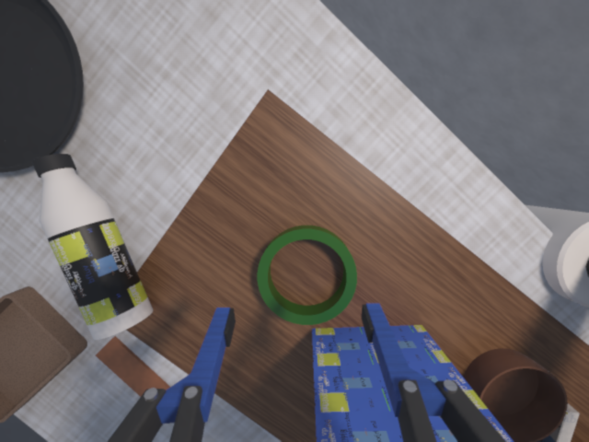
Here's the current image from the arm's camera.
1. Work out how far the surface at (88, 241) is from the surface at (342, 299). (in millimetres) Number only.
237
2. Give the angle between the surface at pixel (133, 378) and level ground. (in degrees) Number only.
0
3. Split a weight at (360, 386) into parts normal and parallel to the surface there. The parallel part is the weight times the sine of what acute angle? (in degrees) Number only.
90
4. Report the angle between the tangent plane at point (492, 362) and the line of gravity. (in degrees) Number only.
4
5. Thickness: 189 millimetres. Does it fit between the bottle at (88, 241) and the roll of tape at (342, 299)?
no
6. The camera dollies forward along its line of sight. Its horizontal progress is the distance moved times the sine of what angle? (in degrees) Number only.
8
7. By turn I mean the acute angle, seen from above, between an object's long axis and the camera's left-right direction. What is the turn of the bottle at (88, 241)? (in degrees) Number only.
71
